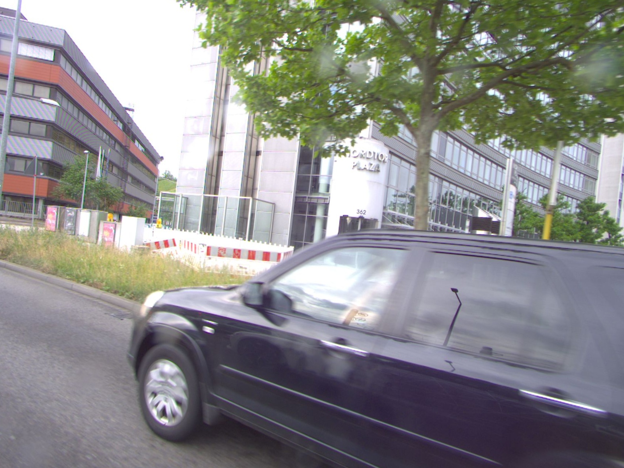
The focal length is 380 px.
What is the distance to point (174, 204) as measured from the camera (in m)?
24.9

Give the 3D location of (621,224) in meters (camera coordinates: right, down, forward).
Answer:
(43.19, -1.25, 54.17)

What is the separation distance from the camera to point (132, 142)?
251 feet

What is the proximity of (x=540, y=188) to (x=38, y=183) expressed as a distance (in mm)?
56391

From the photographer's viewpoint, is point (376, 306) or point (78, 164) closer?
point (376, 306)

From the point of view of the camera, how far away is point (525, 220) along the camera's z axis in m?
31.1

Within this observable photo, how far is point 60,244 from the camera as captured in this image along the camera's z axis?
1042 cm

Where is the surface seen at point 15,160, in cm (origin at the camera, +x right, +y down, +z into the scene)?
(-3439, -825, 4451)

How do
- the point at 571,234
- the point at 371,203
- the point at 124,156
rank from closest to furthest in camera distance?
the point at 371,203
the point at 571,234
the point at 124,156

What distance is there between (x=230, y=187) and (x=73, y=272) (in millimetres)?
16498

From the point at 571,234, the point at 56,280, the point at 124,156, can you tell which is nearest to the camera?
the point at 56,280

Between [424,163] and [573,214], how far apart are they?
37025 millimetres

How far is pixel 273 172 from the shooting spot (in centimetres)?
2300

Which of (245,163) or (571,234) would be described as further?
(571,234)

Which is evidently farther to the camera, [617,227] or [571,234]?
[617,227]

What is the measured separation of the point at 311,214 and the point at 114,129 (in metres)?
53.7

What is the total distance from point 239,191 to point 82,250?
45.5ft

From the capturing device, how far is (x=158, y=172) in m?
49.4

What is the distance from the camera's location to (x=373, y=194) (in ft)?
67.7

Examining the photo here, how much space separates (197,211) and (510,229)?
762 inches

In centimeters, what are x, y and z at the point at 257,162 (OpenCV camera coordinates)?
(-354, -453, 2531)

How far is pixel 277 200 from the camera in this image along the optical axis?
22.8 metres

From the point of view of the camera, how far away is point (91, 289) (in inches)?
291
